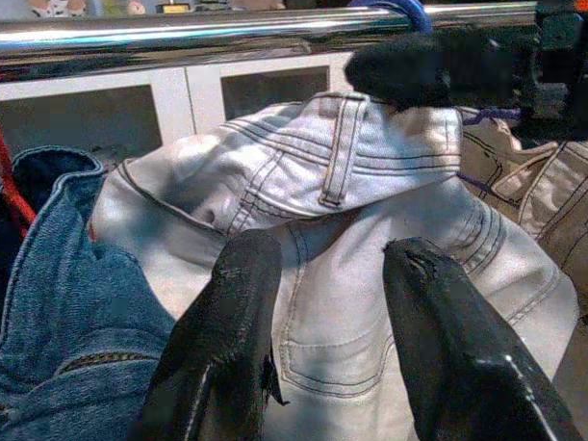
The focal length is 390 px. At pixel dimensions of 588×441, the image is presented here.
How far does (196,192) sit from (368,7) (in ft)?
0.411

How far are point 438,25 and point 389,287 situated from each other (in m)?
0.153

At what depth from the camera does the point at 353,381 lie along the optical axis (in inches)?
7.88

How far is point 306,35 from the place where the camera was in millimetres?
163

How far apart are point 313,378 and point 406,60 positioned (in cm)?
15.8

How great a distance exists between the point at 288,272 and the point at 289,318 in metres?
0.026

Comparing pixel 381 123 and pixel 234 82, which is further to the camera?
pixel 234 82

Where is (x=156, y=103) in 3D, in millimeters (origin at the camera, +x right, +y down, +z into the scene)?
(-227, -192, 641)

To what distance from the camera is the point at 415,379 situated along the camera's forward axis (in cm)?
7.6

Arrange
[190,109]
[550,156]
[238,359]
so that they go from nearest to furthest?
[238,359] < [550,156] < [190,109]

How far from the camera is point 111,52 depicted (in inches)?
5.15

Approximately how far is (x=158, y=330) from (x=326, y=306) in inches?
3.61

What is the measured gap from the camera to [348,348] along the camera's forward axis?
0.201 metres

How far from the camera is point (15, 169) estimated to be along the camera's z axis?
0.155 meters

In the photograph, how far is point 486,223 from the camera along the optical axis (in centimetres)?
21.8

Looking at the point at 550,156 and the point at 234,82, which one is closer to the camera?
the point at 550,156

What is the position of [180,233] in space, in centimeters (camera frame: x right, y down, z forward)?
(-6.4, 0.7, 22.0)

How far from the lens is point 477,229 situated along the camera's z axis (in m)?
0.216

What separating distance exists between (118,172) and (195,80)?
1.584ft

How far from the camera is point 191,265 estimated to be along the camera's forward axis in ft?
0.736

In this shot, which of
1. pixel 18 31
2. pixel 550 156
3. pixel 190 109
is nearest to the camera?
pixel 18 31

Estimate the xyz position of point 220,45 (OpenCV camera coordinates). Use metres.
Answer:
(-0.028, -0.066, 0.146)

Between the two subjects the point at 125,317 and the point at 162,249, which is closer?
the point at 125,317
